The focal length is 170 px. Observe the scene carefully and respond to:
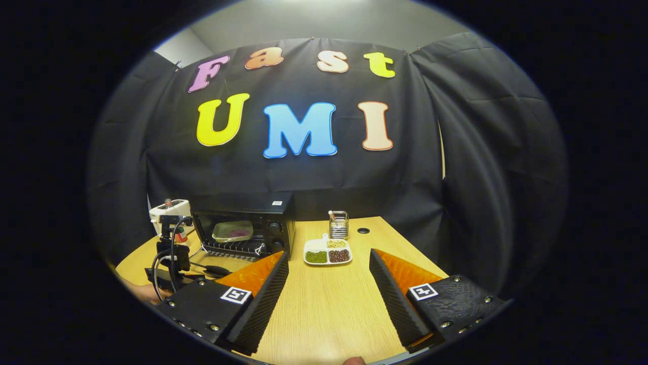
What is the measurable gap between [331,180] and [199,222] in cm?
58.0

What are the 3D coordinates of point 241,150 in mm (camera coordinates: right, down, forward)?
(-396, -194, 674)

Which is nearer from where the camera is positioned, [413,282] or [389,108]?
[413,282]

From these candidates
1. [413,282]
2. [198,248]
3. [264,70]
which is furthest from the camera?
[264,70]

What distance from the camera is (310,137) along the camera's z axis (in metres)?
0.689

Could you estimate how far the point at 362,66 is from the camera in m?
0.642

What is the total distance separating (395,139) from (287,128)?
0.523 m

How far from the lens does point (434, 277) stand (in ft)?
0.246

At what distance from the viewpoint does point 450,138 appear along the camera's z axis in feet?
2.087

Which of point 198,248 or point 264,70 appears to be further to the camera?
point 264,70

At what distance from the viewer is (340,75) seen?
0.644 meters

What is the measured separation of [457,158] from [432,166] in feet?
0.535

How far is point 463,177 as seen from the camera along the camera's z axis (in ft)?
1.955

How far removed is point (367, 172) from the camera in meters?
0.739

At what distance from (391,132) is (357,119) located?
0.183m

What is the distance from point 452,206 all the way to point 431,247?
1.063 feet

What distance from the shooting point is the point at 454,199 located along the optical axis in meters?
0.658

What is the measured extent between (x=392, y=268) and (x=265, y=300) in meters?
0.094

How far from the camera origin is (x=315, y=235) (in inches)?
24.58

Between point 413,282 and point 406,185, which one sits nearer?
point 413,282

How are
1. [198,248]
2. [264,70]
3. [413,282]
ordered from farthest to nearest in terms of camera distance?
[264,70]
[198,248]
[413,282]

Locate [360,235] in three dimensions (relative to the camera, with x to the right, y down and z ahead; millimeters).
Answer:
(142, 225, 609)

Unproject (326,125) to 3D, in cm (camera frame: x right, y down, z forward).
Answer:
(0.7, -31.3, 68.4)
